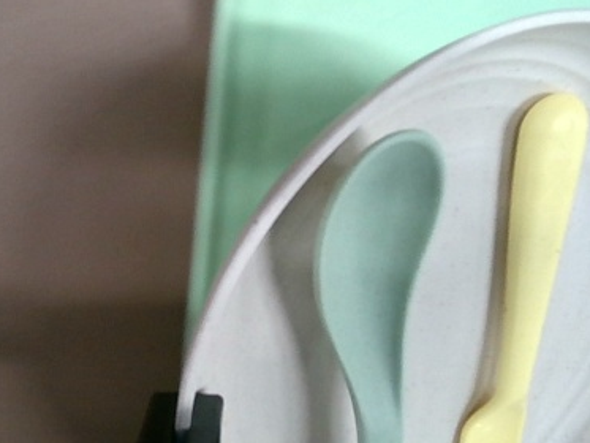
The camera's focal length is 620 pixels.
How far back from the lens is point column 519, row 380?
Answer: 21.9 centimetres
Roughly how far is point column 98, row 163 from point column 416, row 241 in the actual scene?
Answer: 10.9 centimetres
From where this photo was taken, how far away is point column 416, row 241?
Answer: 18.5 centimetres
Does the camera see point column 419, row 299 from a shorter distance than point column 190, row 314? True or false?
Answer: True
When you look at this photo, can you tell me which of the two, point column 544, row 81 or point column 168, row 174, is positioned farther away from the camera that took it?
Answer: Point column 168, row 174
